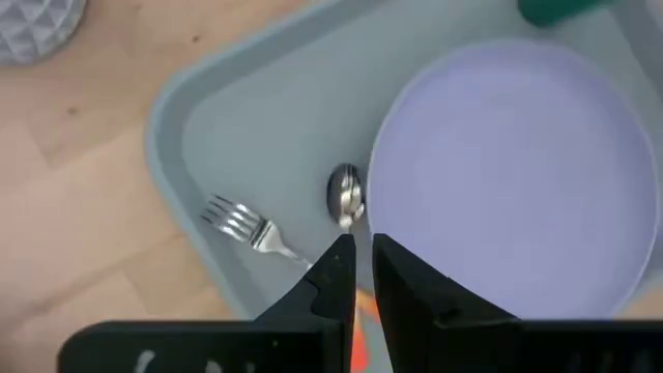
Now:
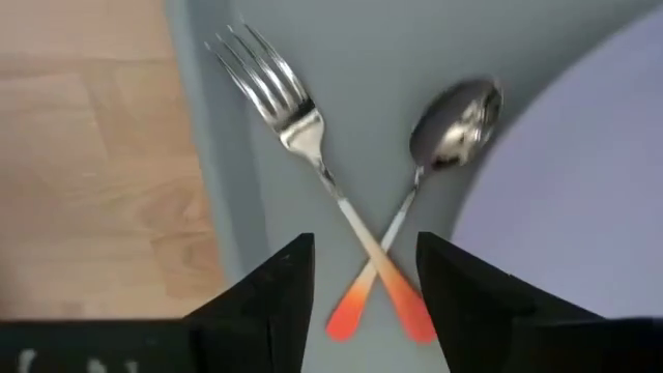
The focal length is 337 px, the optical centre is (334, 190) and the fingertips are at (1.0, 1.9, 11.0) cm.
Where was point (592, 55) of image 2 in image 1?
[379, 127]
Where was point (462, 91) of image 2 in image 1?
[335, 173]
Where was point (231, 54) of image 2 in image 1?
[212, 213]
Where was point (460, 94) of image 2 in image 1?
[335, 174]
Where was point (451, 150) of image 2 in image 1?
[349, 207]
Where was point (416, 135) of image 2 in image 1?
[329, 203]
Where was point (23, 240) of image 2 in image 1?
out of view
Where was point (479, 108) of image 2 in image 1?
[349, 177]
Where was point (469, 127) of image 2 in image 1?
[351, 190]
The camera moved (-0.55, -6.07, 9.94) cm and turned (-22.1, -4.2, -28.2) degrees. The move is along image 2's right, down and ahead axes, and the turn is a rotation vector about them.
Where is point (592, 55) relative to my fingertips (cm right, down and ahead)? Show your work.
Same point in image 1: (379, 127)
Lens distortion: small
Corrected for the turn = (379, 127) rotated by (22.1, 4.2, 28.2) degrees = (476, 20)
Parallax in x = 476 − 592 = -116 px
Pixels from centre = 476 − 334 = 142 px
Depth = (focal length × move right − pixels from centre × move ahead) ÷ parallax = (337 × (-0.55) − 142 × 9.94) ÷ (-116) = (-185.35 − 1411.48) ÷ (-116) = -1596.83 ÷ (-116) = 13.8 cm
Right of the camera ≈ 10.7 cm
Down from the camera ≈ -5.6 cm
From the fingertips = (right, down, depth) − fingertips = (10.7, -5.6, 13.8) − (1.0, 1.9, 11.0) = (9.7, -7.5, 2.8) cm
Would closing now pinch that exact spot? no
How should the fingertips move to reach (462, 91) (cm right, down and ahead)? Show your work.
Same point in image 1: (335, 173)
Lens distortion: small
Corrected for the turn = (335, 173) rotated by (22.1, 4.2, 28.2) degrees = (403, 48)
Parallax in x = 403 − 462 = -59 px
Pixels from centre = 403 − 334 = 69 px
Depth = (focal length × move right − pixels from centre × move ahead) ÷ parallax = (337 × (-0.55) − 69 × 9.94) ÷ (-59) = (-185.35 − 685.86) ÷ (-59) = -871.21 ÷ (-59) = 14.8 cm
Right of the camera = (x − centre x) × depth ÷ focal length = (462 − 334) × 14.8 ÷ 337 = 5.6 cm
Down from the camera = (y − centre y) × depth ÷ focal length = (91 − 190) × 14.8 ÷ 337 = -4.3 cm
From the fingertips = (right, down, depth) − fingertips = (5.6, -4.3, 14.8) − (1.0, 1.9, 11.0) = (4.6, -6.2, 3.8) cm
Would closing now pinch that exact spot? no
